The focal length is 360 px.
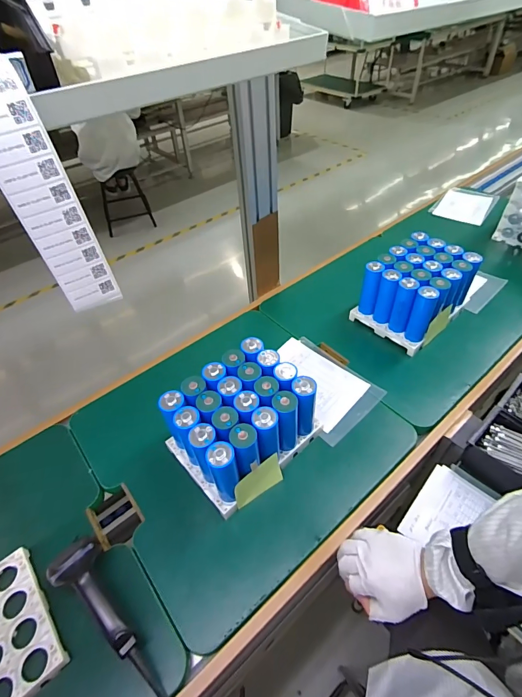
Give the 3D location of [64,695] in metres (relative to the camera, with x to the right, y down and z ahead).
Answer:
(-0.247, 0.435, 0.456)

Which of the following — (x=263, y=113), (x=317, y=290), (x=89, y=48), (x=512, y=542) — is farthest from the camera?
(x=317, y=290)

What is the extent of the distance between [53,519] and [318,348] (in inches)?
25.60

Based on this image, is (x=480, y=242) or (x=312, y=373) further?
(x=480, y=242)

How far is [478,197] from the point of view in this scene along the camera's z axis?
1291 millimetres

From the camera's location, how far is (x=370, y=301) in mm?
832

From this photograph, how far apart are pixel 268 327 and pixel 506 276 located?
779mm

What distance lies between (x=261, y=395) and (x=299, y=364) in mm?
251

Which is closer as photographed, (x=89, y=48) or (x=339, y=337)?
(x=89, y=48)

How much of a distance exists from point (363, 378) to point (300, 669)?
0.974 m

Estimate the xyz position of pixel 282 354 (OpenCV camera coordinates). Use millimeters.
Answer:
(48, 13, 828)

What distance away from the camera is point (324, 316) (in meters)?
0.914

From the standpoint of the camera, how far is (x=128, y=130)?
8.019 ft

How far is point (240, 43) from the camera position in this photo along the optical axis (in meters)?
0.392

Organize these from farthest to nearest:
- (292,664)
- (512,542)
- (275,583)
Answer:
1. (292,664)
2. (275,583)
3. (512,542)

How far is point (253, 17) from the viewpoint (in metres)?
0.393

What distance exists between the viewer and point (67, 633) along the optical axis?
0.491m

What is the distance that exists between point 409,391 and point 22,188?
2.322 feet

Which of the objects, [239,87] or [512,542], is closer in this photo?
[512,542]

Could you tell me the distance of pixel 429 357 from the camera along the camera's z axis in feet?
2.689

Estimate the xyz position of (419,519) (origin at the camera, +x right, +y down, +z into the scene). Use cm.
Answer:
(26.2, 28.4, 60.3)

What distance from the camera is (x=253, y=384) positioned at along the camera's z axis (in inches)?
23.09

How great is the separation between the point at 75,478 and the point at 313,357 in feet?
1.870
